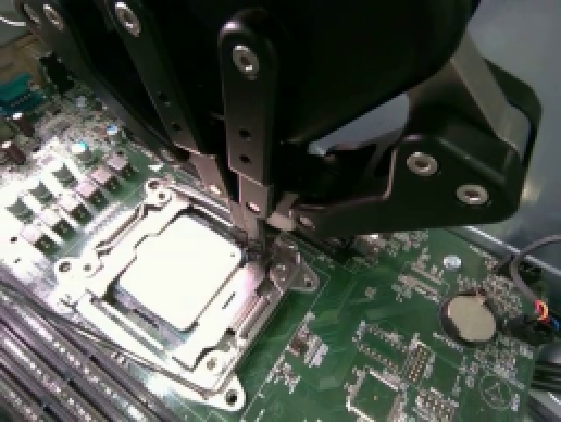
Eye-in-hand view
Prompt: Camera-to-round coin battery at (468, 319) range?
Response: 5.7 inches

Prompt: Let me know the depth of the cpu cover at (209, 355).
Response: 5.2 inches

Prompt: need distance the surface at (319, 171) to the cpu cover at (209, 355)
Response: 3.2 inches

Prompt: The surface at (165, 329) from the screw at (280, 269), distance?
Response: 2.1 inches

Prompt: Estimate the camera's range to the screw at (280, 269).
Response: 6.0 inches

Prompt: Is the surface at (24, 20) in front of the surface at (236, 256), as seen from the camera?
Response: yes

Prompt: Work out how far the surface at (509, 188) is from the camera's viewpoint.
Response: 2.6 inches

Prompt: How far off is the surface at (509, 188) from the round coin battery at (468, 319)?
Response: 3.8 inches

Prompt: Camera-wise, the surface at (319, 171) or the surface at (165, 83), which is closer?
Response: the surface at (165, 83)

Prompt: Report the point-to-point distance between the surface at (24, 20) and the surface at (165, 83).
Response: 1.5 inches

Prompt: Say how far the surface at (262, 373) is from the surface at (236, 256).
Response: 1.9 inches

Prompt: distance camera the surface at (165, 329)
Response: 5.5 inches

